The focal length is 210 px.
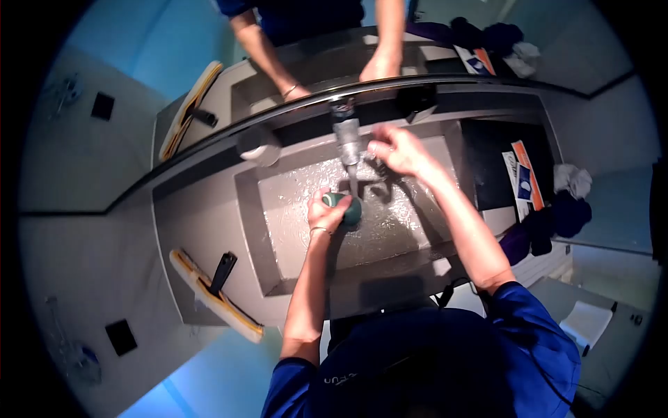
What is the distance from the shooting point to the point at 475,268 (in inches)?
11.30

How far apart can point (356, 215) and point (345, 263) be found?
160mm

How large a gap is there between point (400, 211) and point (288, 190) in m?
0.335

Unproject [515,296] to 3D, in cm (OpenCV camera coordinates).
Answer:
(23.2, 11.5, 19.8)

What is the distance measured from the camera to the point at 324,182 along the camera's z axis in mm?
608

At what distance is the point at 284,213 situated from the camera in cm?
61.8

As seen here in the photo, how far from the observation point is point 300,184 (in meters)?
0.613

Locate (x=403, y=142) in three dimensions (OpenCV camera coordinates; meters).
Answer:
(0.095, -0.109, 0.314)

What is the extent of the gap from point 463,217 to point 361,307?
1.032 feet

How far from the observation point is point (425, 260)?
23.03 inches

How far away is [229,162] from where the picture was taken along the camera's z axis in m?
0.599

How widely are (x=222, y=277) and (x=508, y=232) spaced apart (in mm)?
754

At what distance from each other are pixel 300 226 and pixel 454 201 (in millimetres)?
439

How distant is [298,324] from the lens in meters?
0.327

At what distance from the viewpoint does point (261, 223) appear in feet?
1.872

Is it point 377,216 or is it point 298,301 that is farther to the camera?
point 377,216

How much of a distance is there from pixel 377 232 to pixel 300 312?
33.3 cm

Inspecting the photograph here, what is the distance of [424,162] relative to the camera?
0.991 feet

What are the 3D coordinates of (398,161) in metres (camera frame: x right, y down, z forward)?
(0.086, -0.078, 0.319)
